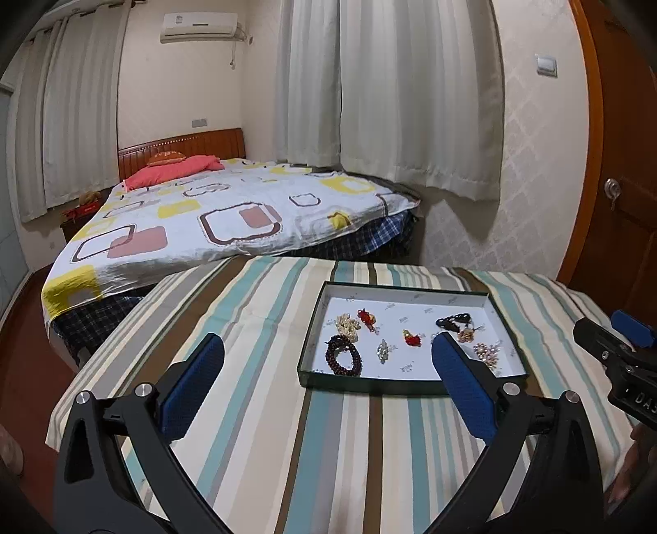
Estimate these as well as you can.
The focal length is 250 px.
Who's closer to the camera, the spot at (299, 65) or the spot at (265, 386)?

spot at (265, 386)

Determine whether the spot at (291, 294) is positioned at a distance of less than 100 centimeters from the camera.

yes

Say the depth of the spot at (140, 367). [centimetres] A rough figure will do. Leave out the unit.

29

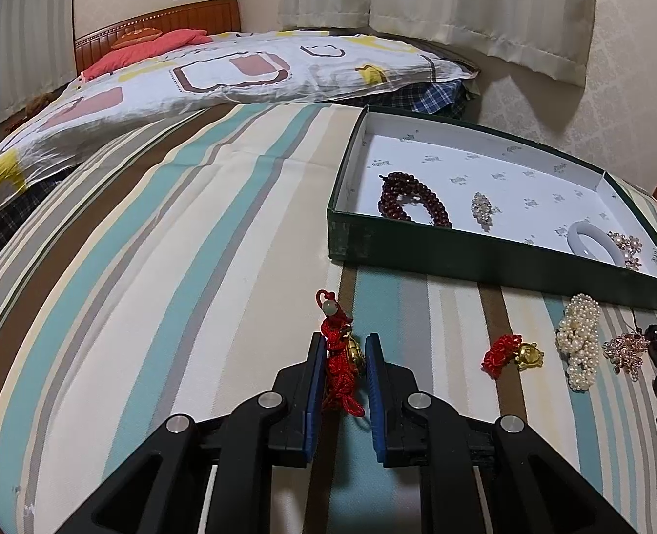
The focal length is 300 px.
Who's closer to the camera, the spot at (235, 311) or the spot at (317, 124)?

spot at (235, 311)

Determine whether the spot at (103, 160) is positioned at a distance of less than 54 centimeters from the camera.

yes

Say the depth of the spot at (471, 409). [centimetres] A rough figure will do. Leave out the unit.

11

